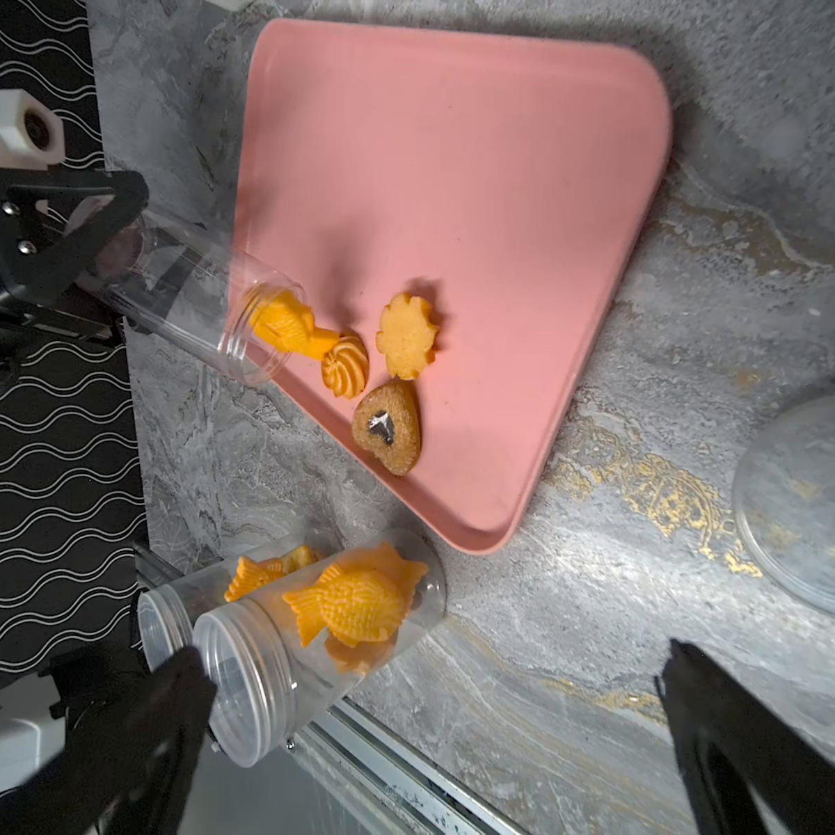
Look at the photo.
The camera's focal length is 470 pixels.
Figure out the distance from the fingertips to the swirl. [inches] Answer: Looks like 8.8 inches.
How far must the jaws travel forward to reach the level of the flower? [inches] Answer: It's 7.2 inches.
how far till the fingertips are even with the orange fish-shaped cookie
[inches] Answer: 8.0 inches forward.
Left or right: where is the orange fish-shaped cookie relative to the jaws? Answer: From what I can see, left.
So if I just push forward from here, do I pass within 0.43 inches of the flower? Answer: No
